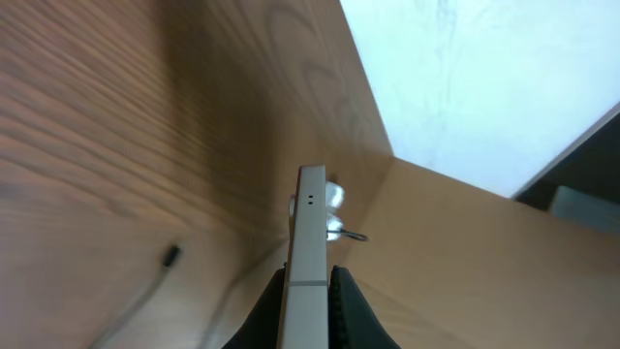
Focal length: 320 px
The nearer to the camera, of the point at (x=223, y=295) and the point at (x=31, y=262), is the point at (x=31, y=262).
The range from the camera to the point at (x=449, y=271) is 0.89m.
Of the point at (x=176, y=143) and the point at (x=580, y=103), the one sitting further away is the point at (x=580, y=103).
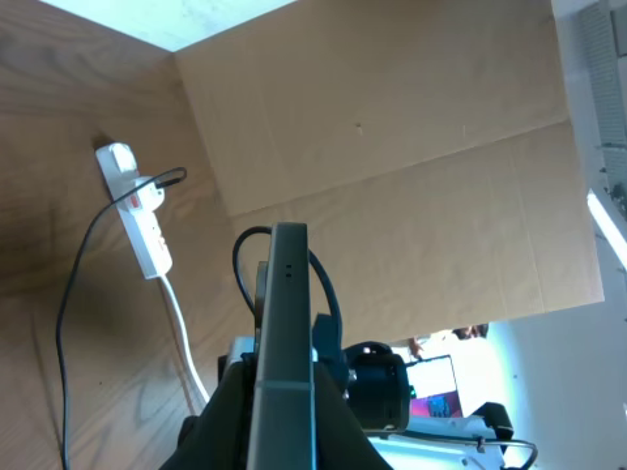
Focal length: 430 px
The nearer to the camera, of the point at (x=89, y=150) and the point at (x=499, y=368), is the point at (x=89, y=150).
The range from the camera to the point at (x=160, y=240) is 0.64m.
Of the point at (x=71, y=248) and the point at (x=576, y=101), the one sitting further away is the point at (x=576, y=101).
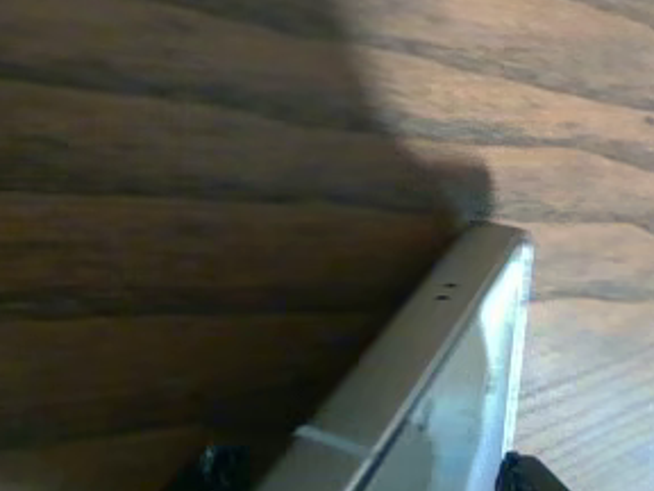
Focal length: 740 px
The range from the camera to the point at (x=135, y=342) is 0.08m.
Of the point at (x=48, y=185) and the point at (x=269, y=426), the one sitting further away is the point at (x=269, y=426).
